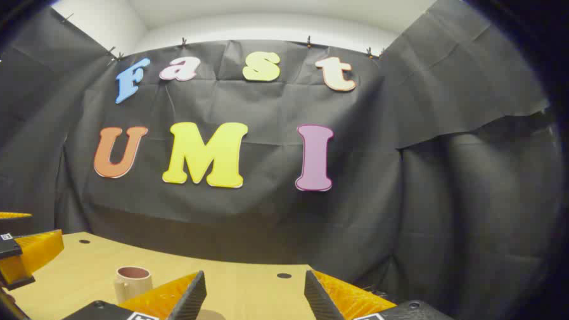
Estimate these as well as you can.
The spot at pixel column 187, row 102 has a depth from the camera of 92.0 centimetres.
From the viewpoint of this photo, the spot at pixel column 340, row 120 is 93.2 centimetres away.
Taking depth into account, the spot at pixel column 132, row 170 and the spot at pixel column 262, row 229 are 68.8 centimetres apart.
distance from the spot at pixel column 340, row 120 to the spot at pixel column 301, row 170 is roughly 34.7 centimetres
Between the spot at pixel column 331, row 43 and the spot at pixel column 132, row 170, the one lying at greater depth is the spot at pixel column 331, row 43.
The spot at pixel column 262, row 229 has a depth from the camera of 76.2 centimetres.
The camera depth at the spot at pixel column 301, row 170 is 83.0 centimetres.
